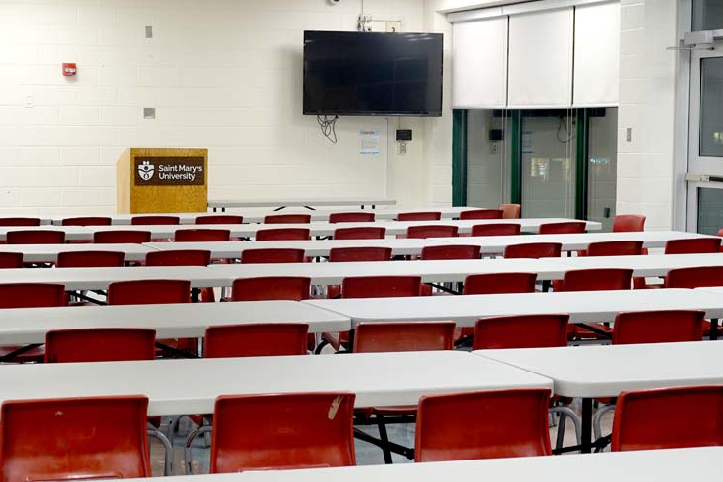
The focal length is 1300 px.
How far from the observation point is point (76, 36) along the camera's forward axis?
1506 cm

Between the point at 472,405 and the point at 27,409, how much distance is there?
1.17 m

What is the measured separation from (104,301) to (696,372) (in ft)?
21.7

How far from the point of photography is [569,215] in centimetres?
1455

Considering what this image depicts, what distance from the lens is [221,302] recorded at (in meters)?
5.84

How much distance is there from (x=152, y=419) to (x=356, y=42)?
411 inches

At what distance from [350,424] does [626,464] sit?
919 millimetres

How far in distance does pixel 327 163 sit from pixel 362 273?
9.51 m

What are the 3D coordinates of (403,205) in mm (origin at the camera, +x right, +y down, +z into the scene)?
(548, -459, 16945)

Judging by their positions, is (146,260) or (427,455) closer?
(427,455)

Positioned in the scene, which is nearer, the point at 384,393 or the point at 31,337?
the point at 384,393

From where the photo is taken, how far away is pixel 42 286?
604cm

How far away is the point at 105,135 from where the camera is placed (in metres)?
15.3

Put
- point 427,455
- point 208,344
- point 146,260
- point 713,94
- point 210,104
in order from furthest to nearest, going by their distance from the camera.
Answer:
point 210,104, point 713,94, point 146,260, point 208,344, point 427,455

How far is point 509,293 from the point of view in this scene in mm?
6385

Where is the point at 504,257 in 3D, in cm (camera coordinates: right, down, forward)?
(94, 11, 852)

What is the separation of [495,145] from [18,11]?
19.1 ft

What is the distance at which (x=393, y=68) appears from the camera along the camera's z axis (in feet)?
52.1

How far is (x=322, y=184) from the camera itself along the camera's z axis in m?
16.3

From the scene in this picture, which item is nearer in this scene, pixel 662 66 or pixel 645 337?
pixel 645 337

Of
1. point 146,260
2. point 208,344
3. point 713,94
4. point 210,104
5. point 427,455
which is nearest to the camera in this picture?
point 427,455

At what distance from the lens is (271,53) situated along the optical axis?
52.2 ft

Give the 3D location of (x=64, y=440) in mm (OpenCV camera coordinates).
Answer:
(-789, 529, 3421)
